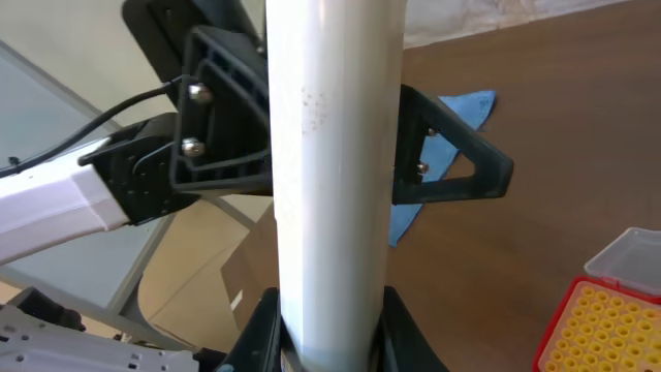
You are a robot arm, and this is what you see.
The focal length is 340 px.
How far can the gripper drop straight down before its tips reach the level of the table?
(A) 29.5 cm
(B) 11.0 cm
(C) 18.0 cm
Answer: (A) 29.5 cm
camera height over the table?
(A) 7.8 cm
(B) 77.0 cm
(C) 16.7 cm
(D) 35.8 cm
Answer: (D) 35.8 cm
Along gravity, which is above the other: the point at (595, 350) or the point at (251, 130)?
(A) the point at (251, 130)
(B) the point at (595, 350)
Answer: (A) the point at (251, 130)
